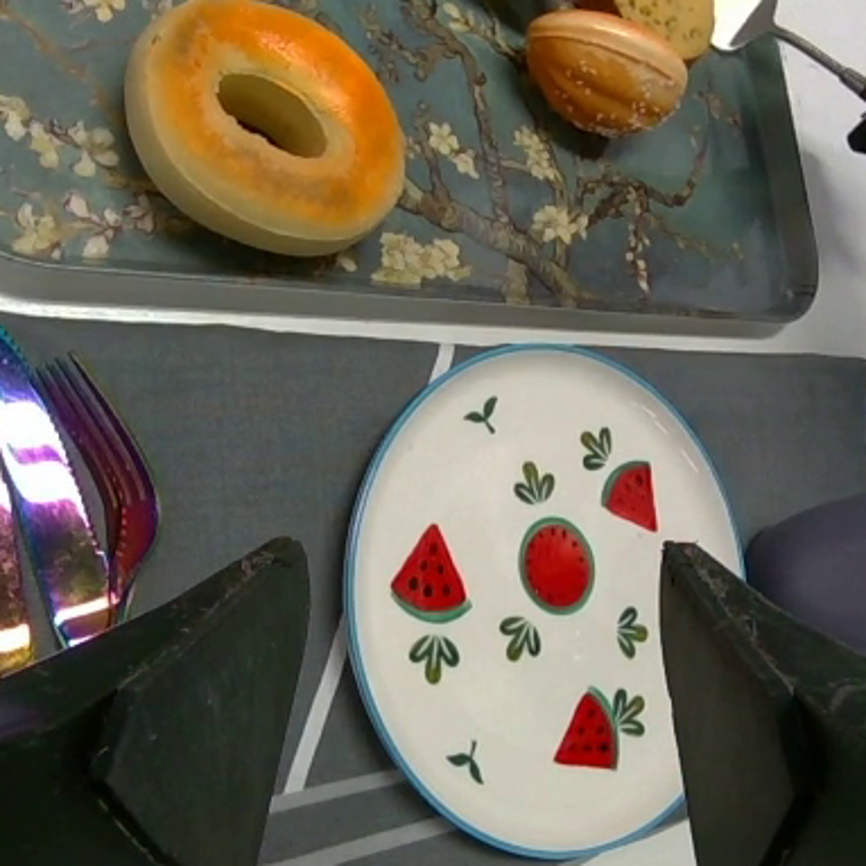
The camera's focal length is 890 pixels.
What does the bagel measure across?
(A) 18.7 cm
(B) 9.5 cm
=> B
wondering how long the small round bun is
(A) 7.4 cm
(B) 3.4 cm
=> A
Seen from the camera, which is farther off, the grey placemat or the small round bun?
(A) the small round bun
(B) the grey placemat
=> A
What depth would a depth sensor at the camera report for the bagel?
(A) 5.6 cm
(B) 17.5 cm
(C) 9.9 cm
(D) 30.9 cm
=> D
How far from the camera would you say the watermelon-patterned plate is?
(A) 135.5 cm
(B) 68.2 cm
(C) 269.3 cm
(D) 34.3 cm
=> D
